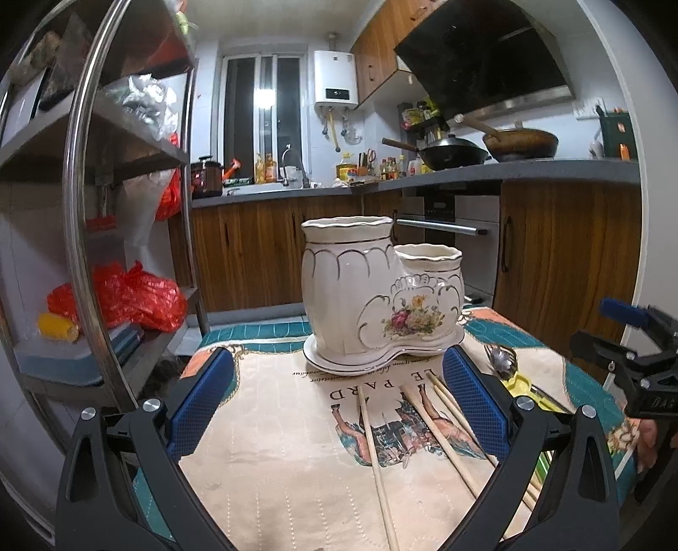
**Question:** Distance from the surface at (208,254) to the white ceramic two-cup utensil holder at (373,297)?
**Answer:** approx. 144.7 cm

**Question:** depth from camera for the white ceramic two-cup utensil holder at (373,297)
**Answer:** approx. 21.4 cm

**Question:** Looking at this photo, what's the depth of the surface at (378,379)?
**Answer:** approx. 24.5 cm

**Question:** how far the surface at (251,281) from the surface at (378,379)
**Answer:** approx. 140.1 cm

